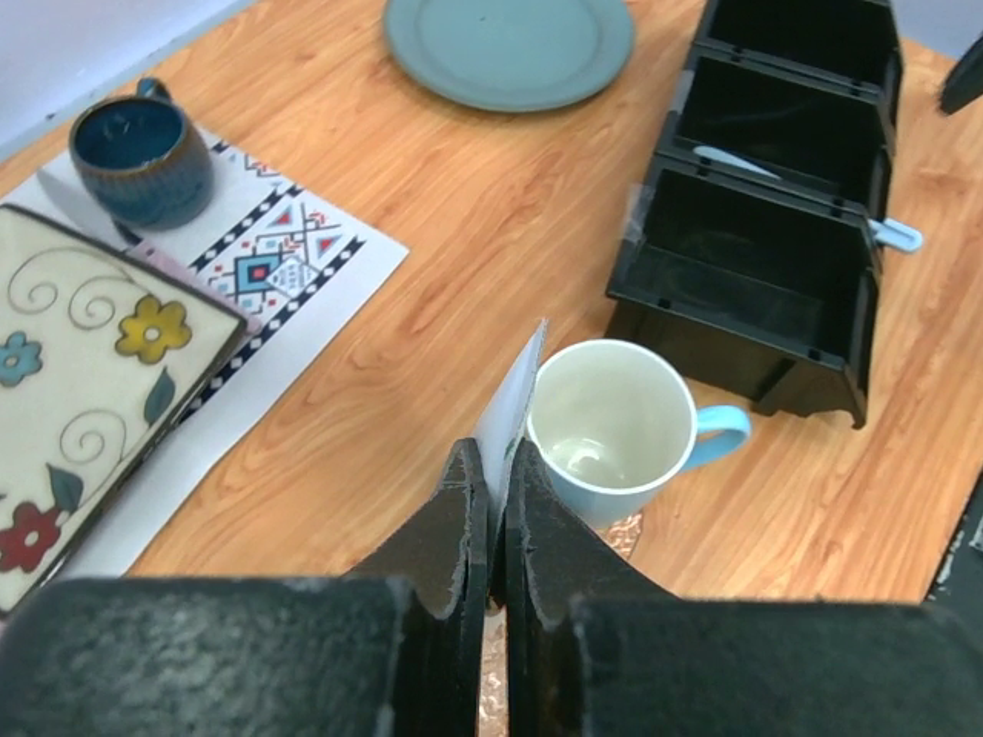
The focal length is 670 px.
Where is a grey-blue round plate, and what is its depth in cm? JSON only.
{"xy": [507, 54], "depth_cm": 58.0}
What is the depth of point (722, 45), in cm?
49.4
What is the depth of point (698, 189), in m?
0.441
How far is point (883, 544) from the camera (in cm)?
40.9
